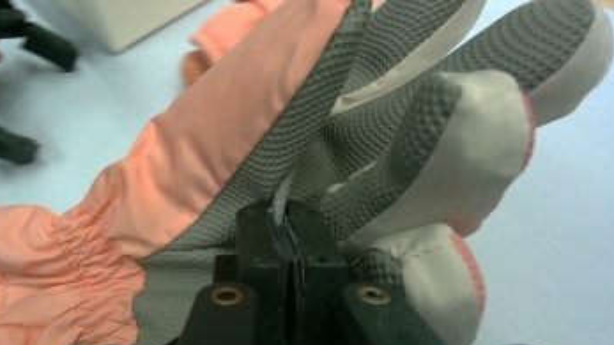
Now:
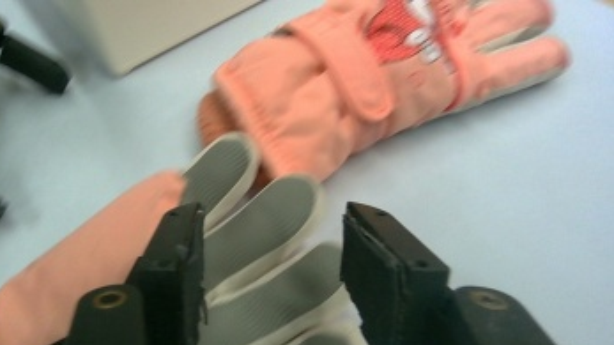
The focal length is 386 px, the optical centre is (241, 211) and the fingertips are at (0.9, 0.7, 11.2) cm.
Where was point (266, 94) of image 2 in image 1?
[229, 40]
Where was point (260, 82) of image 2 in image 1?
[225, 33]
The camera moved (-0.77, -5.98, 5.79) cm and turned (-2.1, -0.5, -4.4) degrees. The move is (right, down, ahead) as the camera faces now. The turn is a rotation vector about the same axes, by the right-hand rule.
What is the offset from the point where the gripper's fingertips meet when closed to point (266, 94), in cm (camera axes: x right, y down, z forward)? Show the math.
In image 1: (229, 40)
Lens distortion: small
Corrected for the turn = (229, 40) rotated by (2.1, 0.5, 4.4) degrees = (246, 23)
Parallax in y = 23 - 94 = -71 px
Pixels from centre = 23 - 211 = -188 px
Depth = (focal length * move down - pixels from centre * move ahead) / parallax = (386 * (-5.98) - (-188) * 5.79) / (-71) = (-2308.28 - (-1088.52)) / (-71) = -1219.76 / (-71) = 17.2 cm
Right of the camera = (x - centre x) * depth / focal length = (266 - 241) * 17.2 / 386 = 1.1 cm
Down from the camera = (y - centre y) * depth / focal length = (94 - 211) * 17.2 / 386 = -5.2 cm
Offset = (right, down, depth) - fingertips = (1.1, -5.2, 17.2) - (0.9, 0.7, 11.2) = (0.2, -5.9, 6.0) cm
Between the fingers? no
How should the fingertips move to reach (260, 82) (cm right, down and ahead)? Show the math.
In image 1: (225, 33)
Lens distortion: small
Corrected for the turn = (225, 33) rotated by (2.1, 0.5, 4.4) degrees = (243, 15)
Parallax in y = 15 - 82 = -67 px
Pixels from centre = 15 - 211 = -196 px
Depth = (focal length * move down - pixels from centre * move ahead) / parallax = (386 * (-5.98) - (-196) * 5.79) / (-67) = (-2308.28 - (-1134.84)) / (-67) = -1173.44 / (-67) = 17.5 cm
Right of the camera = (x - centre x) * depth / focal length = (260 - 241) * 17.5 / 386 = 0.9 cm
Down from the camera = (y - centre y) * depth / focal length = (82 - 211) * 17.5 / 386 = -5.8 cm
Offset = (right, down, depth) - fingertips = (0.9, -5.8, 17.5) - (0.9, 0.7, 11.2) = (0.0, -6.5, 6.3) cm
Between the fingers? no
